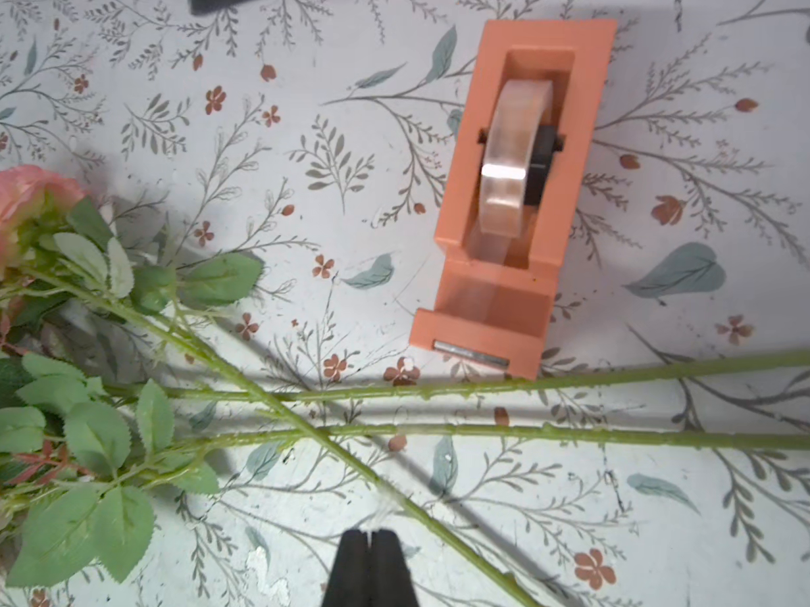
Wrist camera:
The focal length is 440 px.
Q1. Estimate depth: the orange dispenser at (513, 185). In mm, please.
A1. 141 mm.

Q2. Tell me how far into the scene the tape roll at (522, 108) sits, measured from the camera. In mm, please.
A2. 140 mm.

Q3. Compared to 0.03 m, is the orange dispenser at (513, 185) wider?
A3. Yes.

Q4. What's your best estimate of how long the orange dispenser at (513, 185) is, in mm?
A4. 111 mm.

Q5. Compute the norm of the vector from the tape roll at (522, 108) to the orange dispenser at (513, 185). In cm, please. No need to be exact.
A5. 2 cm.

